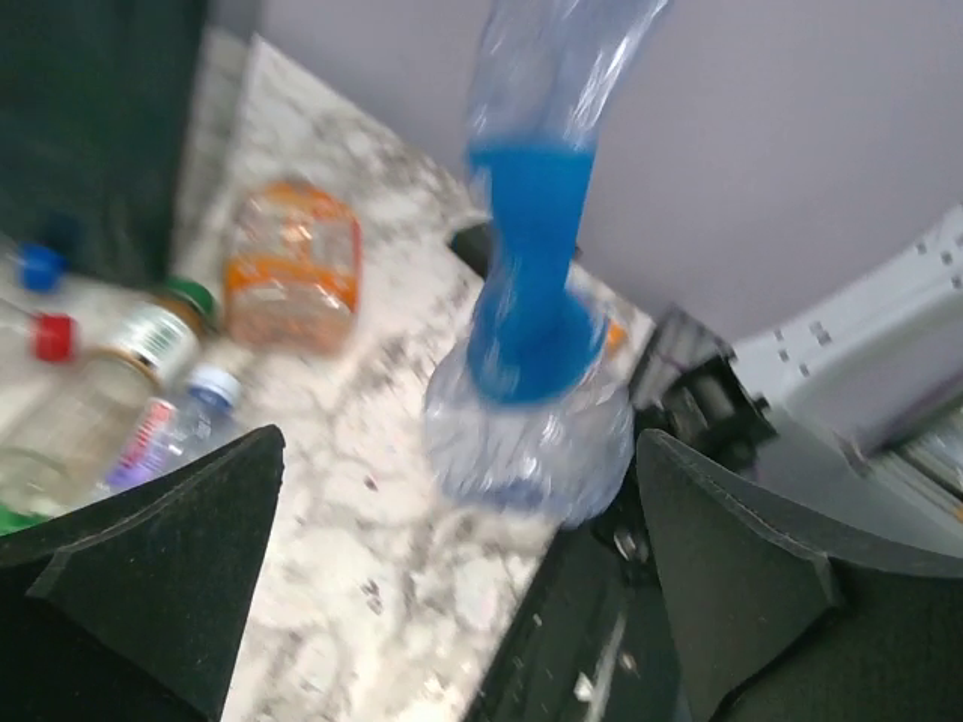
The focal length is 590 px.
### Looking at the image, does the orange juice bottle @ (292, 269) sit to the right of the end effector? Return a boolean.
false

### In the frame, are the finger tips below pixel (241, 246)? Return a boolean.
true

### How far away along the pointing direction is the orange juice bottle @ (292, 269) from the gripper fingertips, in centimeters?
26.8 cm

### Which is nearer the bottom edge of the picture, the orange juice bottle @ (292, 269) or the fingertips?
the fingertips

